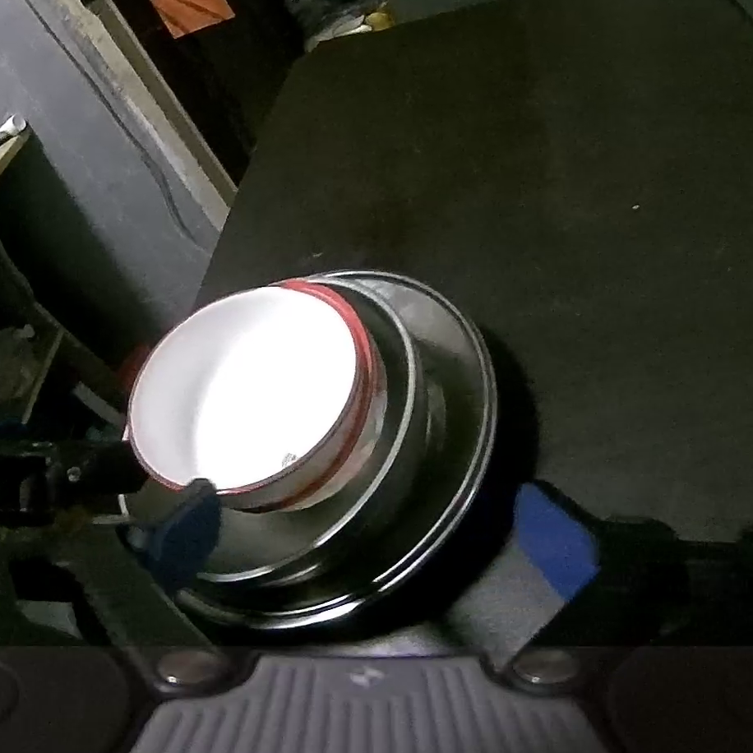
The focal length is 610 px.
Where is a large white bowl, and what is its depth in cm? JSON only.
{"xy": [244, 400], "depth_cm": 20.4}
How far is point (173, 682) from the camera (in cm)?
5.2
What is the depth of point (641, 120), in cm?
31.9
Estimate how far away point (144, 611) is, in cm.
6.6
